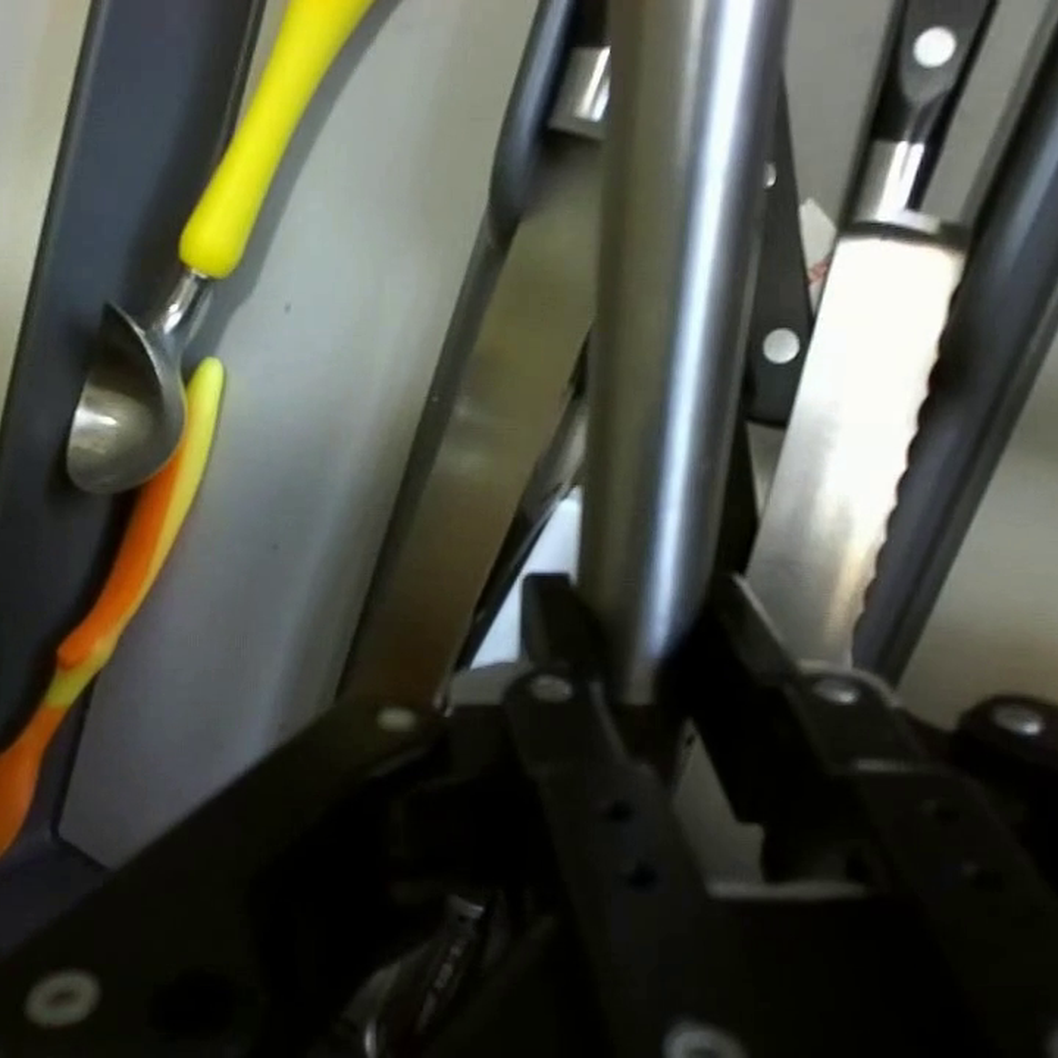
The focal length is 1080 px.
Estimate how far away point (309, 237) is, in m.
0.30
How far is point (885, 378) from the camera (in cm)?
22.8
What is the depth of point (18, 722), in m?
0.33
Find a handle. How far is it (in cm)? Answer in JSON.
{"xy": [902, 122], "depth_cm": 22.2}
